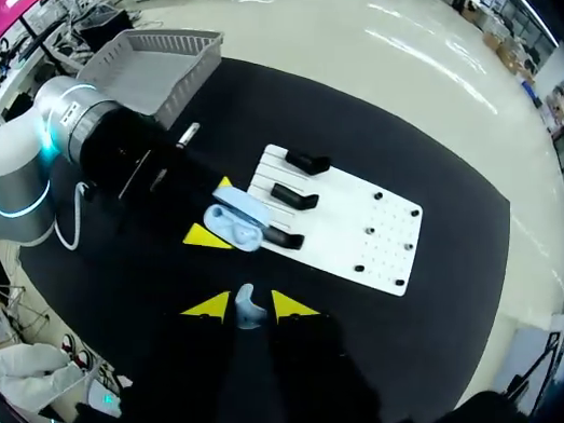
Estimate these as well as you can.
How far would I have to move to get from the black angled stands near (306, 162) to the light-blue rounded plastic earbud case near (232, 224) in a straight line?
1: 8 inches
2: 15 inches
1
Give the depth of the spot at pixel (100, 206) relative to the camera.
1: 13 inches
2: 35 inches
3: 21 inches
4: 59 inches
1
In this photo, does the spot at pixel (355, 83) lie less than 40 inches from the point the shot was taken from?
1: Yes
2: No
1
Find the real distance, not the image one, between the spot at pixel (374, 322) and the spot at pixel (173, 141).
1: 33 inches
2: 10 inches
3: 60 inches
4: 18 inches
4
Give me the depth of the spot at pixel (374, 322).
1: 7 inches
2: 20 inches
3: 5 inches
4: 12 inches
4
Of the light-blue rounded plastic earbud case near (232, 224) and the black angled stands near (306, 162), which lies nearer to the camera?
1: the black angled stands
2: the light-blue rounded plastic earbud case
2
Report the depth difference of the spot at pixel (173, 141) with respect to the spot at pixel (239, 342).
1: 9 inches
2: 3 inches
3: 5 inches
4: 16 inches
2
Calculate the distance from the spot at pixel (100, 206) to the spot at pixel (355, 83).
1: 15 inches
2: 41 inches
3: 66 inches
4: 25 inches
4
